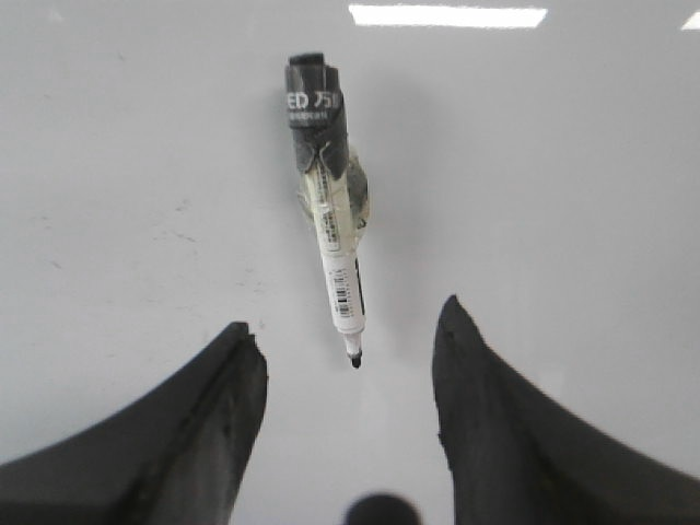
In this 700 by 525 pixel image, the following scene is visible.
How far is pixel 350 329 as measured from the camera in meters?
0.234

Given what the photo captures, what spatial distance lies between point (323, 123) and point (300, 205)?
51 mm

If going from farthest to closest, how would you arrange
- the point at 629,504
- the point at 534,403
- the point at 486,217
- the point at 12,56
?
1. the point at 486,217
2. the point at 12,56
3. the point at 534,403
4. the point at 629,504

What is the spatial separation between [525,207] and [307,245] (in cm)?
9.8

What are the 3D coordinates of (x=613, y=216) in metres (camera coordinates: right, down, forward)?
(0.118, -0.010, 0.243)

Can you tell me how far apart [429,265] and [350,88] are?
0.287 feet

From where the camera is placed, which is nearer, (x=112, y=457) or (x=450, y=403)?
(x=112, y=457)

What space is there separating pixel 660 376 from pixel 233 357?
257mm

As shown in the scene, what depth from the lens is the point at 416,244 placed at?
0.243 m

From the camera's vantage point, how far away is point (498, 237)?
0.800 ft

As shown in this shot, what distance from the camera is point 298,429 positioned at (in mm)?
279

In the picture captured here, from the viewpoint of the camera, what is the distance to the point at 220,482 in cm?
9.4

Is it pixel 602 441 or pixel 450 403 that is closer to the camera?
pixel 602 441

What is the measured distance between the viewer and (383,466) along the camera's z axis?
0.292 meters

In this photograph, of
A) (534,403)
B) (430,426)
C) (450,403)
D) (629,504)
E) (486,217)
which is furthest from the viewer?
(430,426)

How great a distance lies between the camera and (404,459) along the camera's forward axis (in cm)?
29.1

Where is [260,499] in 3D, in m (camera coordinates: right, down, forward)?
(-0.049, 0.143, 0.296)

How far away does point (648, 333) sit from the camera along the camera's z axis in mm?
269

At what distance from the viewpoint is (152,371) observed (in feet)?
0.850

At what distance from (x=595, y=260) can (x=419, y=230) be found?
0.085 m

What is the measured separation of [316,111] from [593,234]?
0.144 m

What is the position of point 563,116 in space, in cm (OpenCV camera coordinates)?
(8.8, -5.1, 22.4)

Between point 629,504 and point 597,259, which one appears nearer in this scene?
point 629,504
